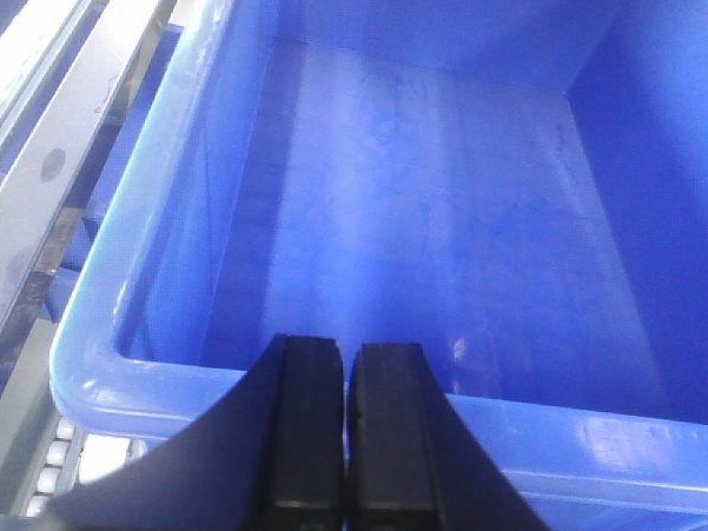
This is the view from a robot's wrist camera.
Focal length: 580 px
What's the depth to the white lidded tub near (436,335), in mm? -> not in frame
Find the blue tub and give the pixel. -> (444,225)
